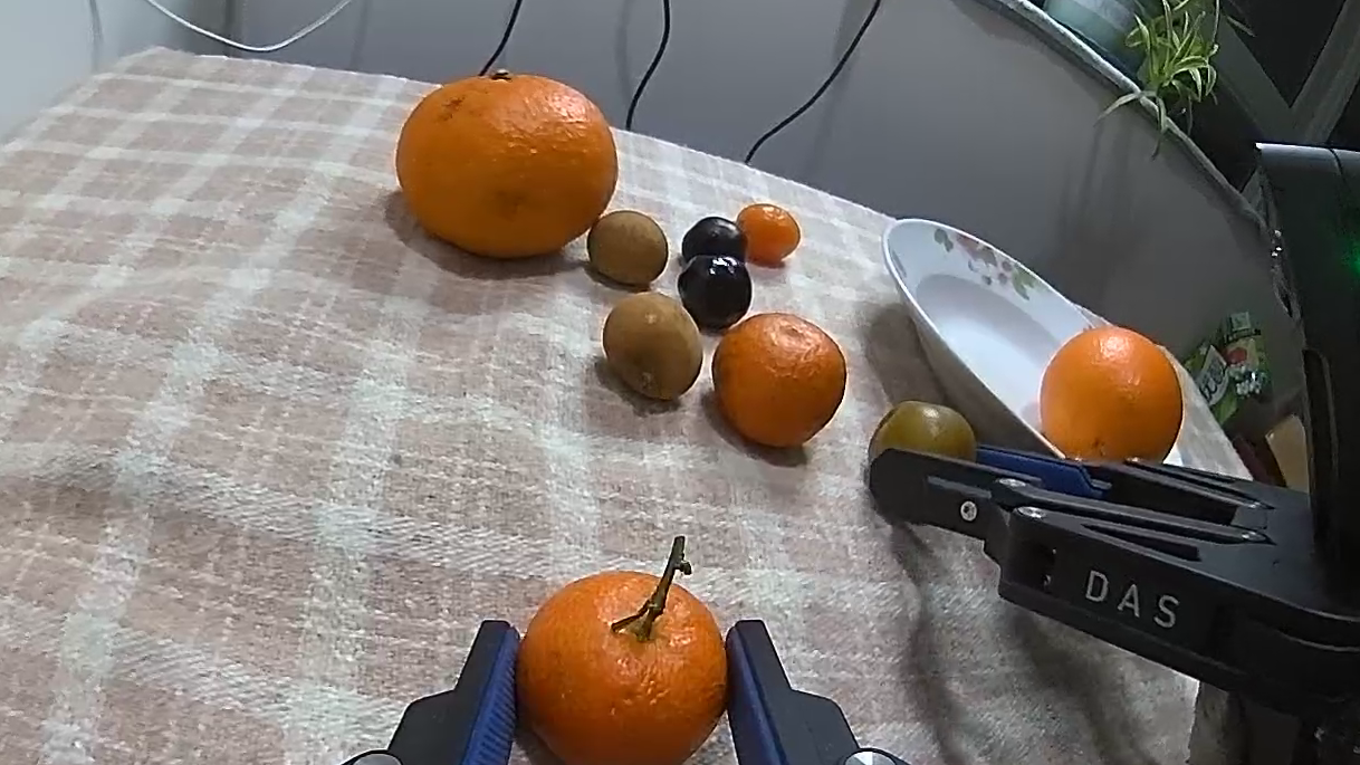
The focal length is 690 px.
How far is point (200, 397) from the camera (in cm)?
13.9
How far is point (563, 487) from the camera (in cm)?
16.0
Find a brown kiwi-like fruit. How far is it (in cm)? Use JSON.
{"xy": [651, 337], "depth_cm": 18.1}
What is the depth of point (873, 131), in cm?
51.7
